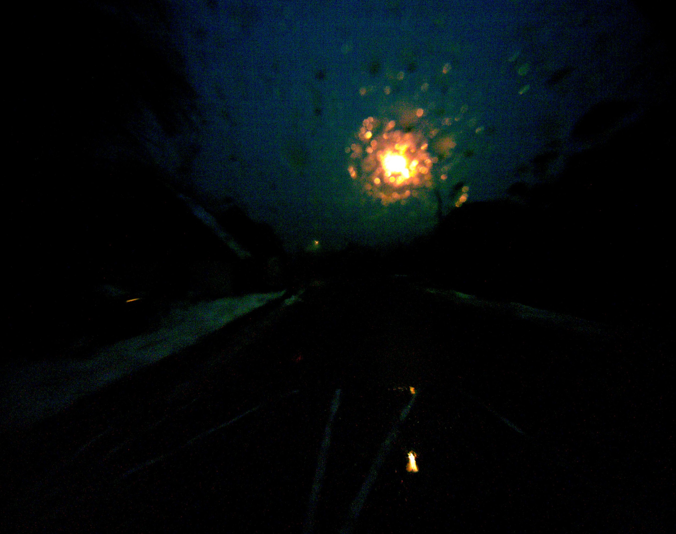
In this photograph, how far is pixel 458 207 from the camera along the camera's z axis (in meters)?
36.6

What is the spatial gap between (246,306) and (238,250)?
7.34 meters

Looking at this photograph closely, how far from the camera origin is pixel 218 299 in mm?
14370

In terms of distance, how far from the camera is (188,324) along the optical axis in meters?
6.64

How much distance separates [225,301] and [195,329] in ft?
23.8

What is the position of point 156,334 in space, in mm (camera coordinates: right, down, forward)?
(-4244, 1505, 5514)

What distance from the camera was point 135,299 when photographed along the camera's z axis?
16.8 feet

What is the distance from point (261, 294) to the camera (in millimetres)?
16853

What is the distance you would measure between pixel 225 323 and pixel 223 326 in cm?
28

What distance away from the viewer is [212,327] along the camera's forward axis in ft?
20.2

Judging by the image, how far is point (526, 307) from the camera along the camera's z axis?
8.25 m

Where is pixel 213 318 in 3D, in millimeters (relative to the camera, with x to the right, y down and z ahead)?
(-3948, 1524, 7425)

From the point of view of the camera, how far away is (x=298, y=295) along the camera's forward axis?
15.3m

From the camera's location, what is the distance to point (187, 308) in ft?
35.1

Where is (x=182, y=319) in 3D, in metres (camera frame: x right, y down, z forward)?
(-5.19, 1.65, 7.88)
